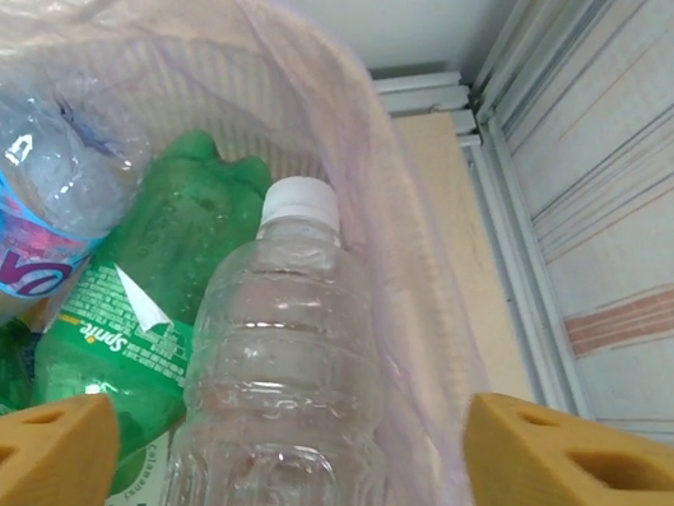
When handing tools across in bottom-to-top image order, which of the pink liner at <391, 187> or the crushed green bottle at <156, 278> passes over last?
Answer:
the pink liner
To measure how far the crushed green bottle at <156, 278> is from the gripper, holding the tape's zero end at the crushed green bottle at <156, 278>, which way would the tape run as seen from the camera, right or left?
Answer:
right
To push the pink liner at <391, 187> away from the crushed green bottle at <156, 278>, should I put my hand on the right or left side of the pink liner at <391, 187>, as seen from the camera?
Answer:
left
